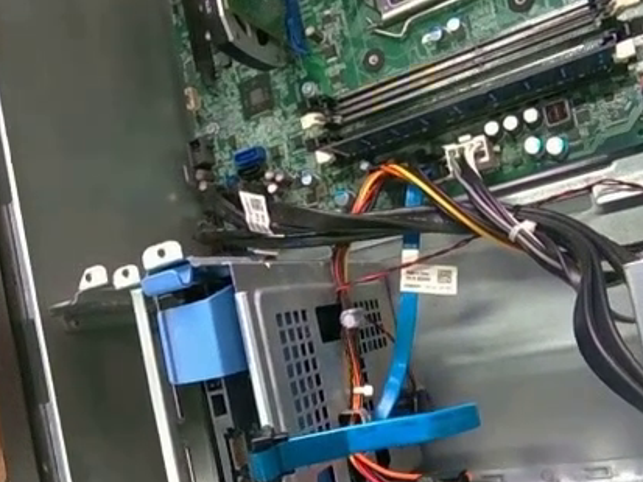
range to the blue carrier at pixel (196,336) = 20.5cm.
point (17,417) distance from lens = 22.0cm.
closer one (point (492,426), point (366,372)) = Point (366,372).
